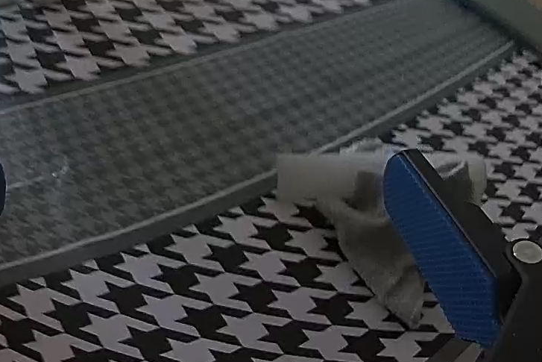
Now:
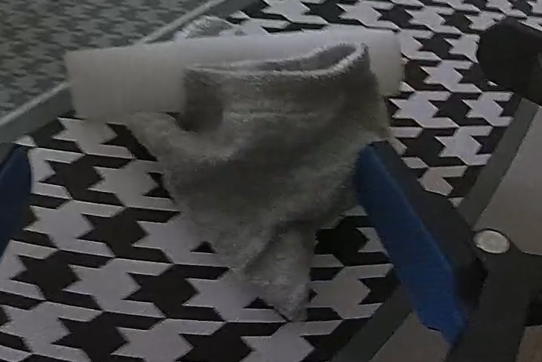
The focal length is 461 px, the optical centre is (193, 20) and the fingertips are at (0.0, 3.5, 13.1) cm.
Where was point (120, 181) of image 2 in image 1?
[304, 240]
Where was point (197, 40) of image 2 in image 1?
[361, 153]
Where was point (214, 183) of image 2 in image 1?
[370, 240]
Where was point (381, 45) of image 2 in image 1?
[475, 162]
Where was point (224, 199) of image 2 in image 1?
[375, 251]
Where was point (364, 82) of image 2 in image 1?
[465, 183]
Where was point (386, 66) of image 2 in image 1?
[478, 176]
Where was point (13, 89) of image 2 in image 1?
[224, 174]
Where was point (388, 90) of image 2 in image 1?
[477, 193]
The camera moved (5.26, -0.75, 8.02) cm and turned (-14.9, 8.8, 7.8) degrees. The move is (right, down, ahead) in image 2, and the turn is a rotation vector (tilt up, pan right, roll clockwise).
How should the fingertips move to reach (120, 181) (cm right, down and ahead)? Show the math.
In image 1: (304, 240)
Lens distortion: too large to triangulate
Depth by eye ≈ 13.6 cm
Right of the camera ≈ -2.3 cm
Down from the camera ≈ 5.0 cm
Offset = (right, down, depth) - fingertips = (-2.3, 5.0, 13.6) - (0.0, 3.5, 13.1) = (-2.3, 1.5, 0.5) cm
Between the fingers? maybe
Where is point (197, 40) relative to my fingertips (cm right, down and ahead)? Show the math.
In image 1: (361, 153)
Lens distortion: too large to triangulate
Depth by eye ≈ 14.0 cm
Right of the camera = (x - centre x) × depth / focal length = (197 - 193) × 14.0 / 461 = 0.1 cm
Down from the camera = (y - centre y) × depth / focal length = (40 - 20) × 14.0 / 461 = 0.6 cm
Offset = (right, down, depth) - fingertips = (0.1, 0.6, 14.0) - (0.0, 3.5, 13.1) = (0.1, -2.9, 0.9) cm
Between the fingers? no
